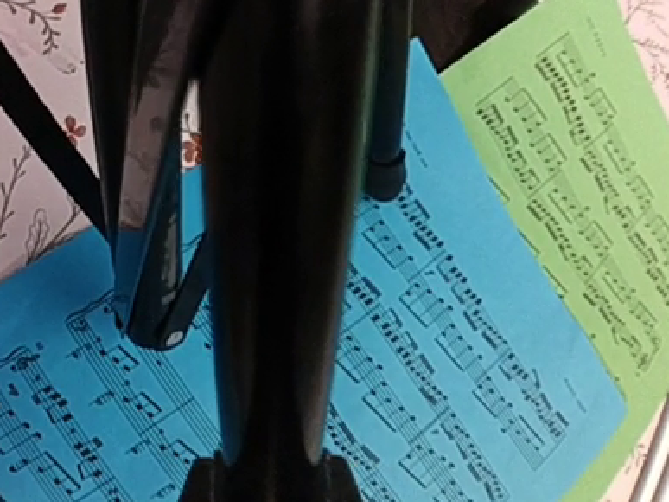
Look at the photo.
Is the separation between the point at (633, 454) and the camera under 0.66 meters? yes
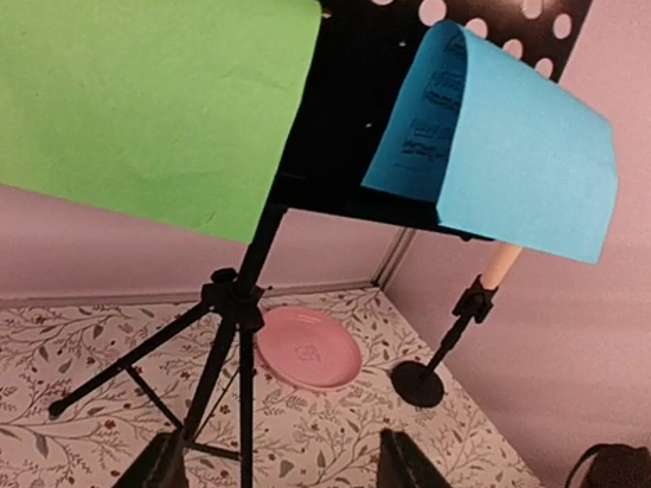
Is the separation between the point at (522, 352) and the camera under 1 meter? yes
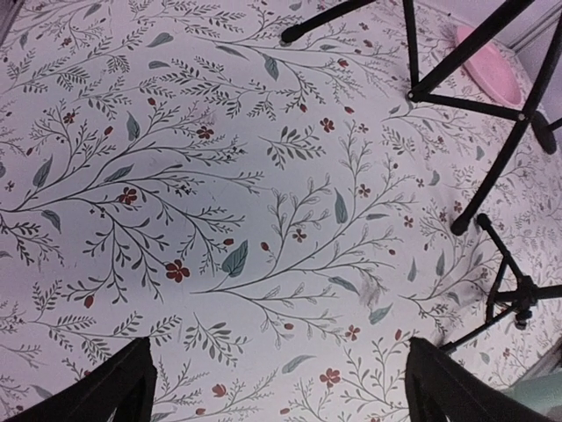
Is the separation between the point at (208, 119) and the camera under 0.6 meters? yes
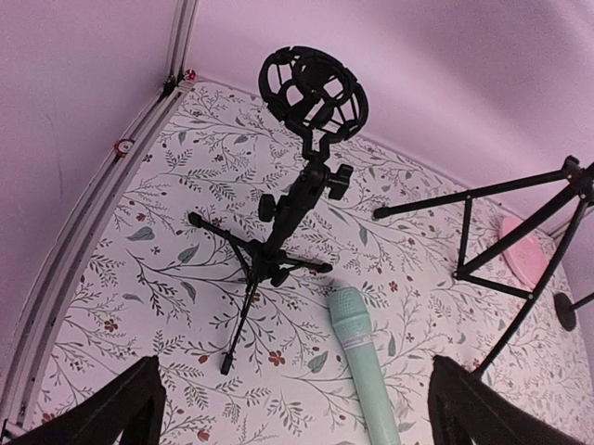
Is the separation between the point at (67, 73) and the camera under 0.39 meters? yes
